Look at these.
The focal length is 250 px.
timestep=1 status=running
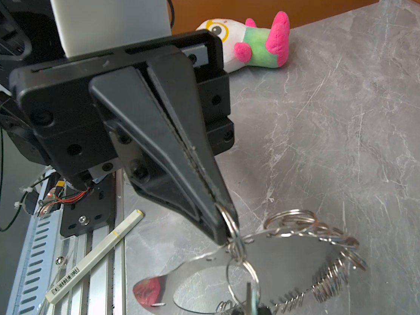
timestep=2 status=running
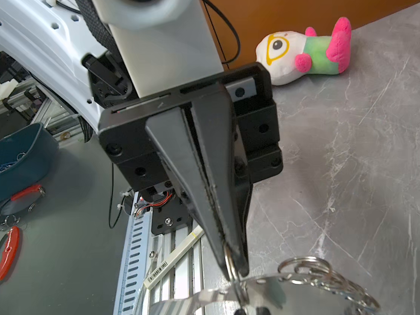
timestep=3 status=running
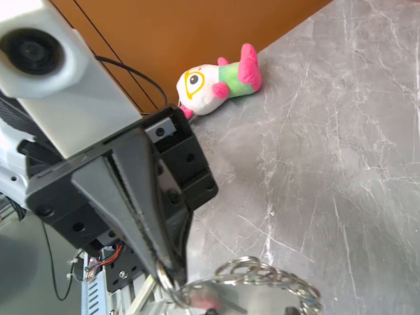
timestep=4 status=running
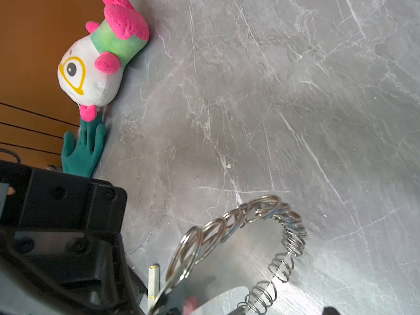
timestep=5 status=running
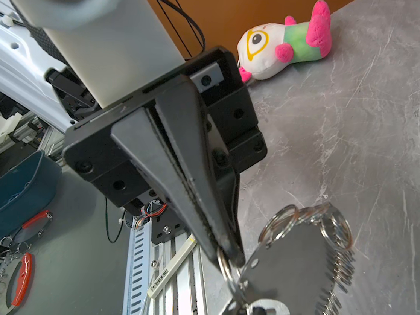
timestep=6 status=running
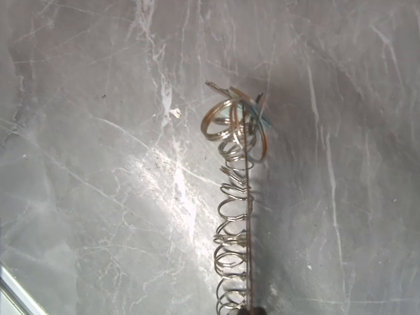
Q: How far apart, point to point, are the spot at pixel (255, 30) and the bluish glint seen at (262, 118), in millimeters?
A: 50 mm
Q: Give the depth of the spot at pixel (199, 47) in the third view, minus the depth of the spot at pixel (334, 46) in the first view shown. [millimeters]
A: 167 mm
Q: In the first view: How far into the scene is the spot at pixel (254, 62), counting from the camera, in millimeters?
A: 493 mm
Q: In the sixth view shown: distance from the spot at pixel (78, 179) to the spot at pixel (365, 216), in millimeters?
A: 208 mm
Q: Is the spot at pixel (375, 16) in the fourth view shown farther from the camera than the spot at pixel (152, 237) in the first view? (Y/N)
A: N
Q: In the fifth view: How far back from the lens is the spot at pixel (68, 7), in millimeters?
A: 99 mm
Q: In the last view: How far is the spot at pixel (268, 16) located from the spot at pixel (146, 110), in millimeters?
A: 98 mm
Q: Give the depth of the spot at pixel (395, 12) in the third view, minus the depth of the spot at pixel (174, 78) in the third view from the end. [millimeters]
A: 77 mm
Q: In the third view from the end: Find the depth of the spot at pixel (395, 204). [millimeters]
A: 206 mm
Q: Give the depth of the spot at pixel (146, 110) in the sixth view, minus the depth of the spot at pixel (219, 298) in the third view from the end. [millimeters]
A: -113 mm
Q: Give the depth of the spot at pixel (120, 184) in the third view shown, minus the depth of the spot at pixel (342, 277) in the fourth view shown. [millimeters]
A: -81 mm
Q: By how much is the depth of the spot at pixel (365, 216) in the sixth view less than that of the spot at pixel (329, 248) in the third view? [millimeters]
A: 146 mm
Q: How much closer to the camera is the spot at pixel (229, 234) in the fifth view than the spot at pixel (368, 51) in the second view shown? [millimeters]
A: 403 mm
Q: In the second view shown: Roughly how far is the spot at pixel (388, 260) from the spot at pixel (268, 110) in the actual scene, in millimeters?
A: 239 mm
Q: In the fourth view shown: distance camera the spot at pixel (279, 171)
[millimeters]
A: 286 mm
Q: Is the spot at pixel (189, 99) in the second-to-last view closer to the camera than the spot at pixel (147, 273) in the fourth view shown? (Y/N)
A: Y
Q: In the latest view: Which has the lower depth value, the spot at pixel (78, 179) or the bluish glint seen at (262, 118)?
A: the bluish glint seen at (262, 118)
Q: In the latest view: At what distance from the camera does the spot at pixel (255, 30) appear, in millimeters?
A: 161 mm
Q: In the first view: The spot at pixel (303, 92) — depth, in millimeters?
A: 444 mm
